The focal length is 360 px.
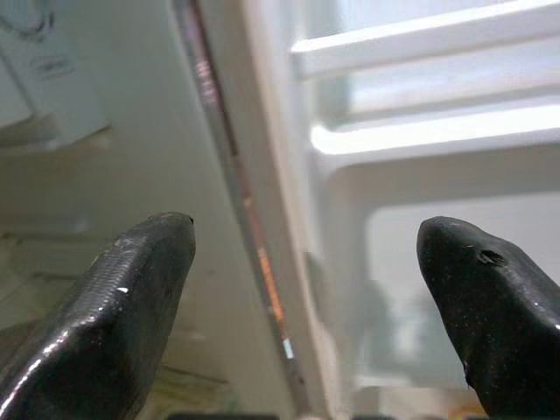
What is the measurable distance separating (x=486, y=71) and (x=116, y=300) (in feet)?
0.634

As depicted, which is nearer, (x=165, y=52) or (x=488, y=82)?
(x=488, y=82)

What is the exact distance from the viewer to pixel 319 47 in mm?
152

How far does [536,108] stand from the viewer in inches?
6.73

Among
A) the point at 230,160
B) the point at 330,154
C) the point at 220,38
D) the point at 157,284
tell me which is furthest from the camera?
the point at 230,160

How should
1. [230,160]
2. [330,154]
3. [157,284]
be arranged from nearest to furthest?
[157,284] < [330,154] < [230,160]

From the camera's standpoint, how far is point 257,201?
0.291m

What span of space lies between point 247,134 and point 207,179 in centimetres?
5.8

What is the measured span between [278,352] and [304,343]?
4.3 cm

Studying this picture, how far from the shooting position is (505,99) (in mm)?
174

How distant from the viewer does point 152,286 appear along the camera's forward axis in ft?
0.234

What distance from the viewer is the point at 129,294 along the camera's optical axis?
0.063m

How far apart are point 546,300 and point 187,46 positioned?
240 millimetres

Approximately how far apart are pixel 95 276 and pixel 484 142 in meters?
0.192

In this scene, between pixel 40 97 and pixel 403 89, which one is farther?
pixel 40 97

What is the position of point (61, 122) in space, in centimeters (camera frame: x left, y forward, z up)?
(16.1, 25.3, 6.5)

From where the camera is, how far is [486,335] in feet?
0.229

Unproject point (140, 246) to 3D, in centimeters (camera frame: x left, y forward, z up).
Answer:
(2.9, 7.2, -0.7)

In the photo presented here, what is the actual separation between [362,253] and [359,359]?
8.7 cm

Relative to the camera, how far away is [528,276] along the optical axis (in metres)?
0.065

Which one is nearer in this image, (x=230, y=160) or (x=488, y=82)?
(x=488, y=82)

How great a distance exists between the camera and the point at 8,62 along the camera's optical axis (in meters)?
0.222

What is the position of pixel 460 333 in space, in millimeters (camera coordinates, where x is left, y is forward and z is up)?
(-40, 78, -27)
